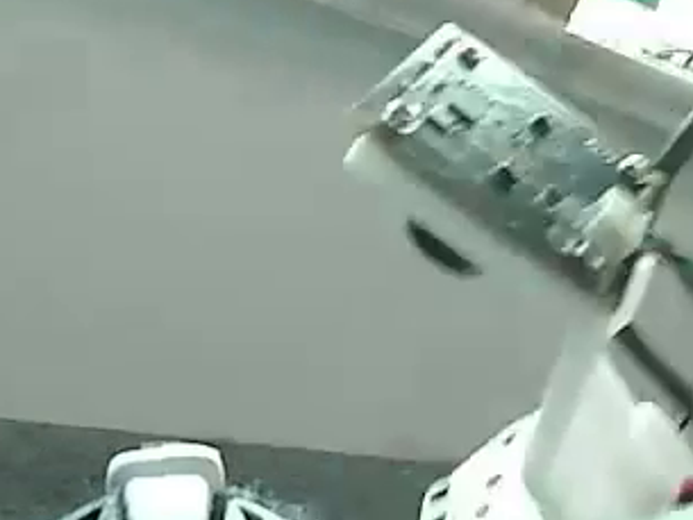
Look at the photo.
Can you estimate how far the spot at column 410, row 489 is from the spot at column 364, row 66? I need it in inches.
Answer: 9.0
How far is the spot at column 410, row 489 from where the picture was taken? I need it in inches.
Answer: 22.5
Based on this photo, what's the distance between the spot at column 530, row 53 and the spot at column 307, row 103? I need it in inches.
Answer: 4.6
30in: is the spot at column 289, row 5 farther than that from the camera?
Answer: No.
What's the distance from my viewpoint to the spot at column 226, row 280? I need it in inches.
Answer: 21.0
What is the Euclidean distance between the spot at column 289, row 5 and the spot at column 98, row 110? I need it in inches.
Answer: 4.1
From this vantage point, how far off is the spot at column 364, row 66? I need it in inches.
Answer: 21.1
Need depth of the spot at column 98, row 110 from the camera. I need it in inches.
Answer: 18.4
